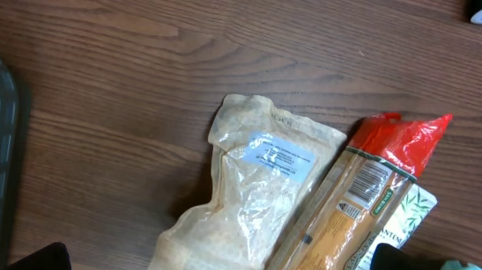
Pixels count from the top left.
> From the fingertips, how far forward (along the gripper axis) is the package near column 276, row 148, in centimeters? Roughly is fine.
19 centimeters
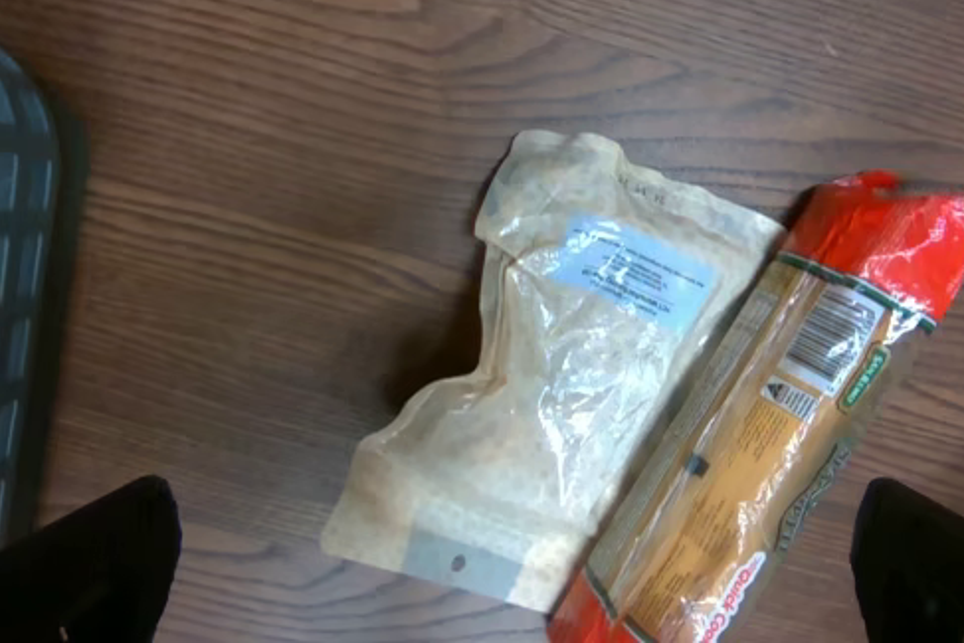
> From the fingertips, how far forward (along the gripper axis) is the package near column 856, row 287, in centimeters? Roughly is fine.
18 centimeters
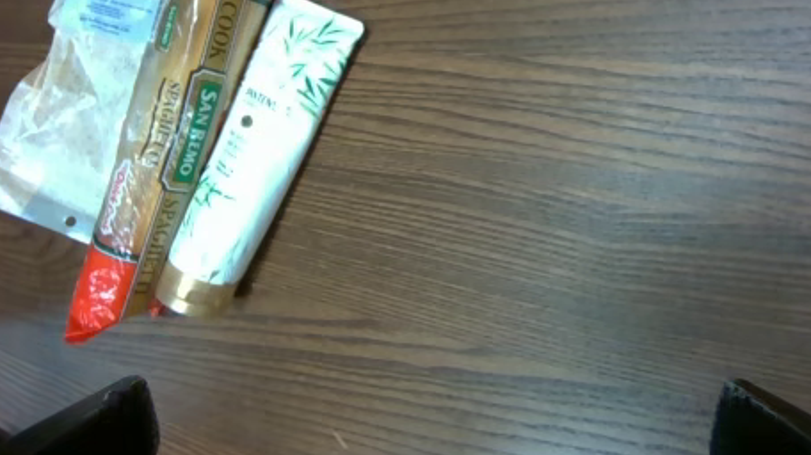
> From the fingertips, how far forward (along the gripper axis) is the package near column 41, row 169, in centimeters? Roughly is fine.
33 centimeters
